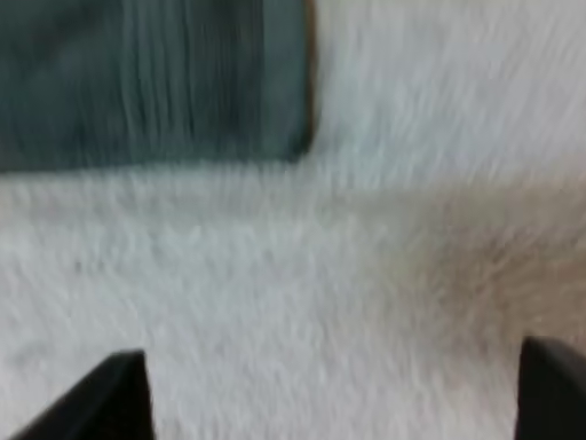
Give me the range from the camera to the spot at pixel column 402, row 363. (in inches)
8.4 inches or so.
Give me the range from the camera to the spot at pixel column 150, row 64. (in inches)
8.9 inches or so.
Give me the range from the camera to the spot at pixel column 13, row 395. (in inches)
10.4 inches or so.
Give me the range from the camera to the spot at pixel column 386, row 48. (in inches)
8.1 inches or so.
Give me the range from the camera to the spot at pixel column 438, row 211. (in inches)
8.1 inches or so.
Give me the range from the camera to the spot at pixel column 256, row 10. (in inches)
8.4 inches or so.
